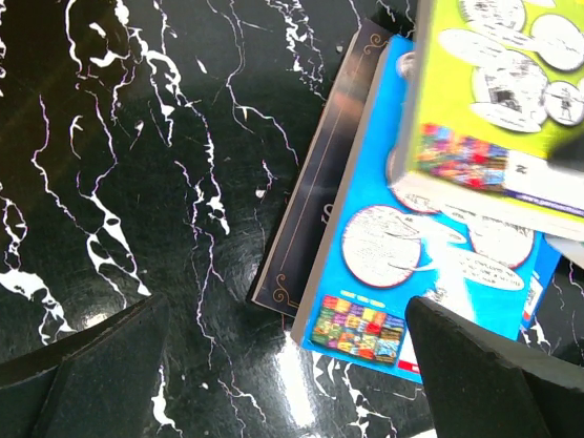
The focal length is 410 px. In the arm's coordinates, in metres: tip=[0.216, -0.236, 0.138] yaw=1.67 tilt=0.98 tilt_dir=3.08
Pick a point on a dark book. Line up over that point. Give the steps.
Dark book: pixel (282, 280)
Where the gripper would land: (254, 303)
Offset right in the image ≈ 0.016 m
Offset up in the image ≈ 0.013 m
Image right, in the arm's axes = (cos(yaw), sin(yaw)) = (cos(1.67), sin(1.67)) = (-0.099, 0.995)
Image up, in the arm's axes = (-sin(yaw), cos(yaw)) = (-0.995, -0.099)
Move = offset right × image right + offset up × image up = 0.016 × (-0.099, 0.995) + 0.013 × (-0.995, -0.099) = (-0.015, 0.015) m
Target = tip + move = (0.216, -0.236) + (-0.015, 0.015) = (0.201, -0.221) m
Distance to move = √((-0.015)² + 0.015²) = 0.021 m
Lined up already (within 0.02 m)? 0.021 ≥ 0.02, so no
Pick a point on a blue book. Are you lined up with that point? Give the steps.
Blue book: pixel (394, 246)
Where the gripper would land: (254, 303)
Offset right in the image ≈ 0.075 m
Offset up in the image ≈ 0.033 m
Image right, in the arm's axes = (cos(yaw), sin(yaw)) = (cos(1.67), sin(1.67)) = (-0.099, 0.995)
Image up, in the arm's axes = (-sin(yaw), cos(yaw)) = (-0.995, -0.099)
Move = offset right × image right + offset up × image up = 0.075 × (-0.099, 0.995) + 0.033 × (-0.995, -0.099) = (-0.040, 0.071) m
Target = tip + move = (0.216, -0.236) + (-0.040, 0.071) = (0.176, -0.165) m
Distance to move = √((-0.040)² + 0.071²) = 0.081 m
Lined up (within 0.02 m)? 0.081 ≥ 0.02, so no
